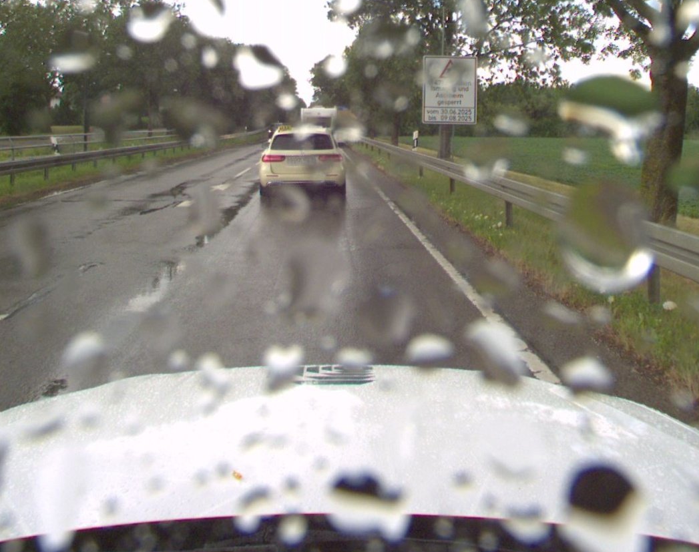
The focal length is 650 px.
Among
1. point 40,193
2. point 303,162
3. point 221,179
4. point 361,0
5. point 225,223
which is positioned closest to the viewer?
point 225,223

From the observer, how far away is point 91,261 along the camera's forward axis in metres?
7.54

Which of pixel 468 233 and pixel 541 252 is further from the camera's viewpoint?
pixel 468 233

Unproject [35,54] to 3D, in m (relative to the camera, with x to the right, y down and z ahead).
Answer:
(-25.83, -17.43, 48.77)

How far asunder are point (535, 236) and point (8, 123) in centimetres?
5498

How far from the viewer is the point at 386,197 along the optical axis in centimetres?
1341

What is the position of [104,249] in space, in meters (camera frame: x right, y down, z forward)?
(-3.09, -0.34, 8.05)

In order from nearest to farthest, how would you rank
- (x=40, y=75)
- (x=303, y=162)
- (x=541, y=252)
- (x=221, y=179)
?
1. (x=541, y=252)
2. (x=303, y=162)
3. (x=221, y=179)
4. (x=40, y=75)

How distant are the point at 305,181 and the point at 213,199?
194 cm

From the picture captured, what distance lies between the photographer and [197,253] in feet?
25.5

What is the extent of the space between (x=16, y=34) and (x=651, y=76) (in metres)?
49.2

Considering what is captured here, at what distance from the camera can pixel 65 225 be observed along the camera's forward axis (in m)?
10.0

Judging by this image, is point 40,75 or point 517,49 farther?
point 40,75

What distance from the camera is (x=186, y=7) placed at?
2131 inches

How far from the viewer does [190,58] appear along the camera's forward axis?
180 ft

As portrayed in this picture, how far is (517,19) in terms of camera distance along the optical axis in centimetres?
2531

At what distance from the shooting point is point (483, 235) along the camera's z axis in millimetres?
8529

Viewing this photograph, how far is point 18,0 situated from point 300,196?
155ft

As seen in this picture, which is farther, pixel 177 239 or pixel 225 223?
pixel 225 223

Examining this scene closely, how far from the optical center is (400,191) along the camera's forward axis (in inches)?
576

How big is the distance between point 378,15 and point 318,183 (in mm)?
17307

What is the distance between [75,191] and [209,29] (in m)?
57.9

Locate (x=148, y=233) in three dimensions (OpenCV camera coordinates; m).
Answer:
(-2.89, -0.59, 9.18)
